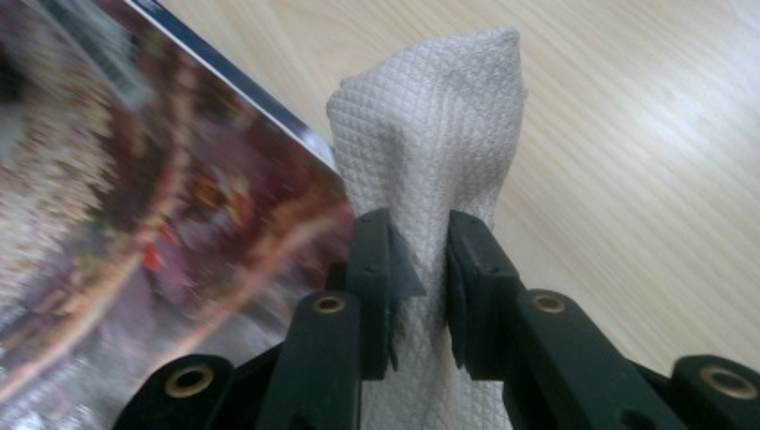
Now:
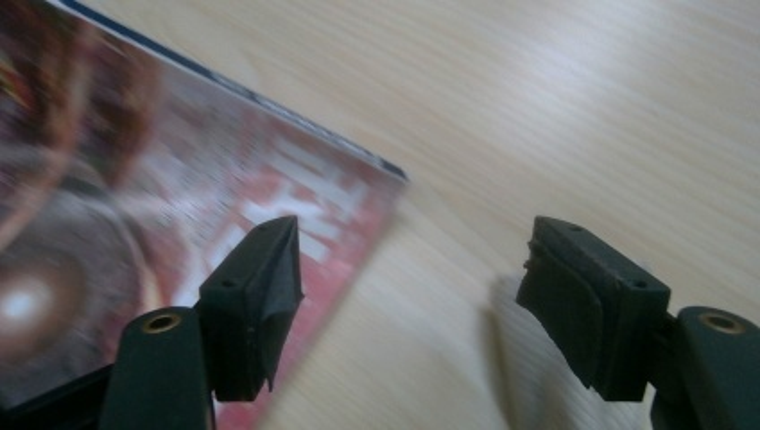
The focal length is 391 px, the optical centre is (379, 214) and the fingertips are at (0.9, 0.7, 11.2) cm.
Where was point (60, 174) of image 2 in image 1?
[247, 299]
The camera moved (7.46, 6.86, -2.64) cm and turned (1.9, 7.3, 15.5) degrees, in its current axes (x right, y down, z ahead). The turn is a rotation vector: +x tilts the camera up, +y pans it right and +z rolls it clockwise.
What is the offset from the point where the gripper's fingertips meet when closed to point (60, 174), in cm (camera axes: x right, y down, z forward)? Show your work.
Match in image 1: (247, 299)
Lens distortion: small
With the camera's turn undone = (247, 299) rotated by (-1.9, -7.3, -15.5) degrees = (219, 358)
Disparity in y = 358 − 174 = 184 px
Pixels from centre = 358 − 214 = 144 px
Depth = (focal length × move down − pixels from centre × move ahead) ÷ disparity = (391 × 6.86 − 144 × (-2.64)) ÷ 184 = (2682.26 − (-380.16)) ÷ 184 = 3062.42 ÷ 184 = 16.6 cm
Right of the camera ≈ -13.7 cm
Down from the camera ≈ -1.7 cm
From the fingertips = (right, down, depth) − fingertips = (-13.7, -1.7, 16.6) − (0.9, 0.7, 11.2) = (-14.6, -2.4, 5.4) cm
Would closing now pinch that exact spot? no
